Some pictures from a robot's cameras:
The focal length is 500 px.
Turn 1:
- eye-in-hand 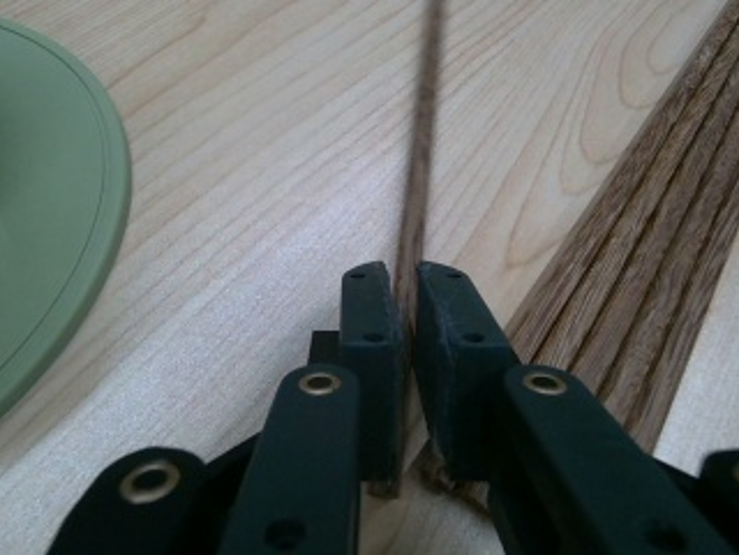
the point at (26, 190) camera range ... 12.2 centimeters
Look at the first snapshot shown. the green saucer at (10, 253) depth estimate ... 11.4 centimeters
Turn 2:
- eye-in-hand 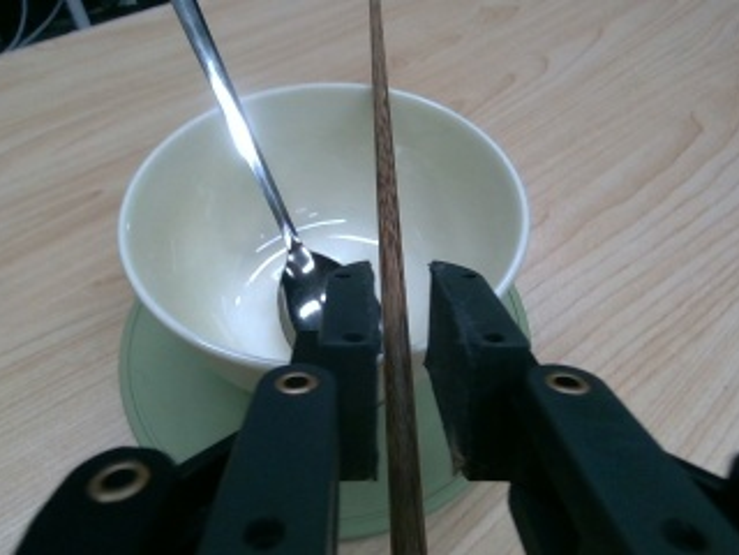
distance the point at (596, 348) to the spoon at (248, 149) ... 15.5 centimeters
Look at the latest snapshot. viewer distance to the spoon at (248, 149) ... 17.8 centimeters
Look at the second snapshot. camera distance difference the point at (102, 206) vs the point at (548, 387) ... 17.6 centimeters
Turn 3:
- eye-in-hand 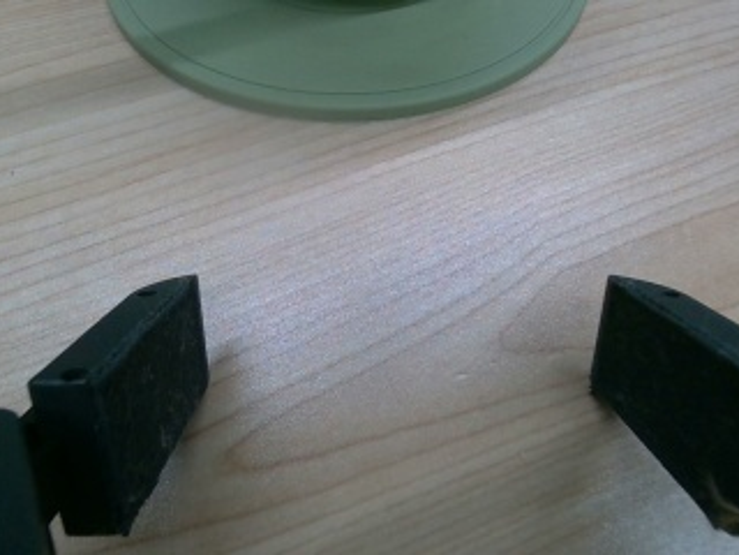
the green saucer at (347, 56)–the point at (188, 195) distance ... 6.0 centimeters
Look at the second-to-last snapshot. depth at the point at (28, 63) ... 32.5 centimeters
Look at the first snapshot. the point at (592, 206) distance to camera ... 13.9 centimeters
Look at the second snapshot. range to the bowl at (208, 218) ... 18.5 centimeters
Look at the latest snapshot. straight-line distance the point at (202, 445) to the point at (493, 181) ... 9.0 centimeters
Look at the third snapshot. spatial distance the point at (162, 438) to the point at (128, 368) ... 1.5 centimeters
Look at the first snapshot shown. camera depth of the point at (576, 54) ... 17.1 centimeters
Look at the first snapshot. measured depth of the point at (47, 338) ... 10.5 centimeters
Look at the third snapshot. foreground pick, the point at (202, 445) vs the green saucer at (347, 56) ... The point at (202, 445)
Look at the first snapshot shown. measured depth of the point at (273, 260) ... 12.3 centimeters
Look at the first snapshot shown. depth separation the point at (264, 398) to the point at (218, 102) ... 4.0 centimeters
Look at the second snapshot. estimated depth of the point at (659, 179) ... 26.5 centimeters
